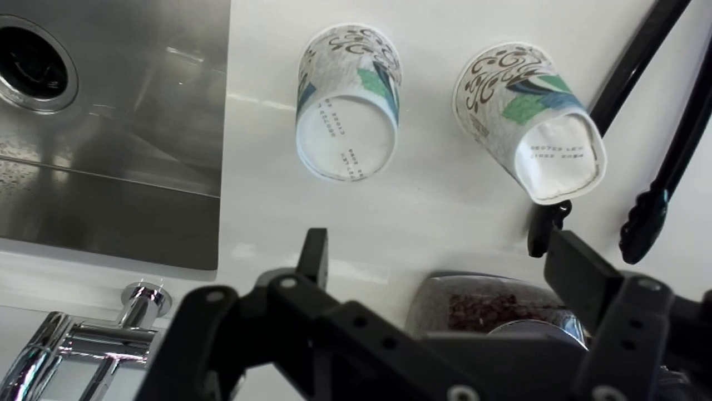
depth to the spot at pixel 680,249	0.434 meters
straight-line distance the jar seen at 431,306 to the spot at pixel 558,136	0.233 meters
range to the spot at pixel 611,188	0.391 meters
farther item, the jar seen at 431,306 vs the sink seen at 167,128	The sink
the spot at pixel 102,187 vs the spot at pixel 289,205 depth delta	0.169 meters
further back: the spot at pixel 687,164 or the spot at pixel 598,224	The spot at pixel 598,224
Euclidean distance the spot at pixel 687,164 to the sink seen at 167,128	0.581 meters
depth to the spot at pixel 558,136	0.242 meters
